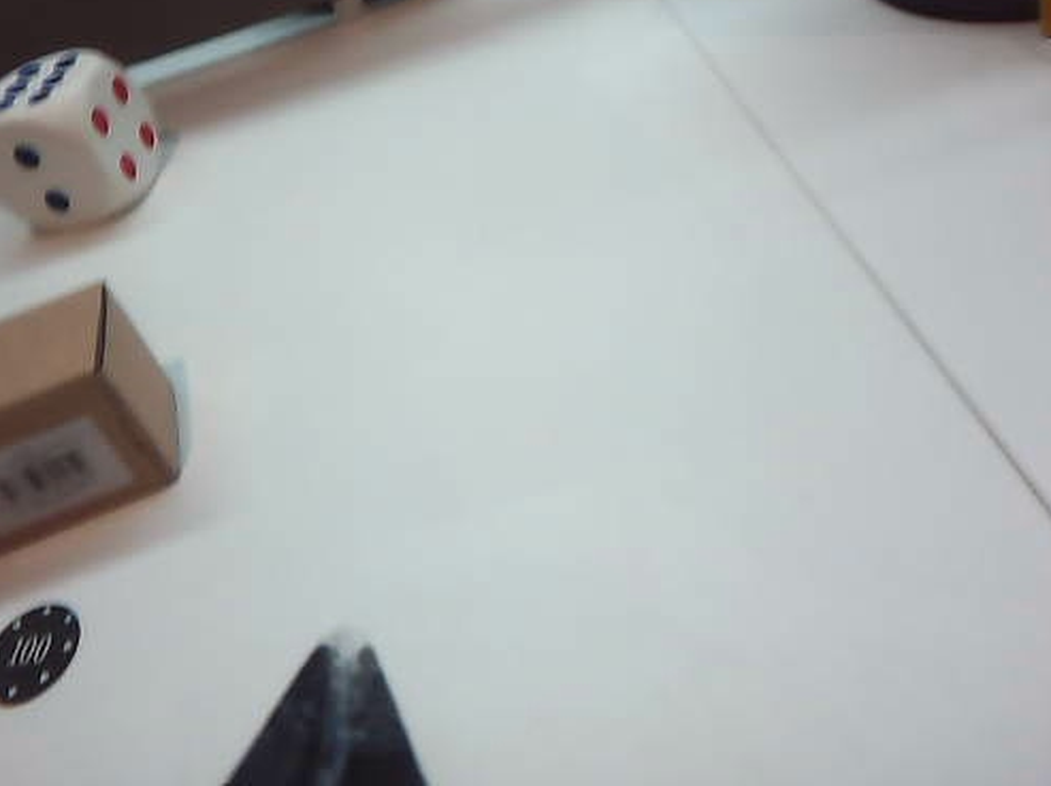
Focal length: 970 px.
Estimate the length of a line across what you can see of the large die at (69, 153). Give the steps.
Real span ≈ 11.1 cm
Edge pixels: (38, 58), (92, 220)
Span in pixels = sqrt((92 - 38)^2 + (220 - 58)^2) = 171 px
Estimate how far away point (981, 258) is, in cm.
37.6
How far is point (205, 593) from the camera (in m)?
0.362
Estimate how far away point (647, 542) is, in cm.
32.3
